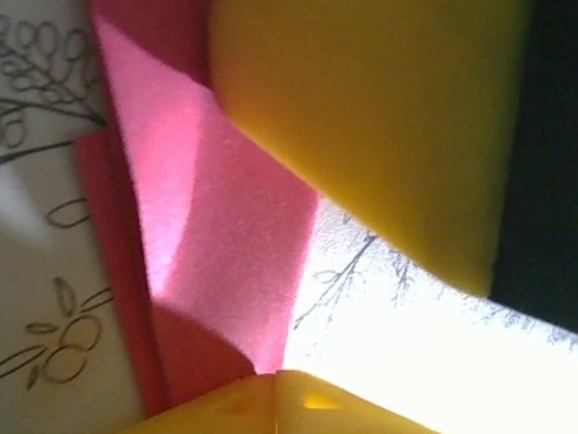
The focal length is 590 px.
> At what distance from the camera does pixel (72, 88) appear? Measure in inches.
Roughly 2.4 inches
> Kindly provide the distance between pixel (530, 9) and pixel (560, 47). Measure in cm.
Roughly 0.4 centimeters
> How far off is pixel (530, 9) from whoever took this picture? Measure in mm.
Roughly 42 millimeters
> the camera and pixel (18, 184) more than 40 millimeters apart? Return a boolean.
True
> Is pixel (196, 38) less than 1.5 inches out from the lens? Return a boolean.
False
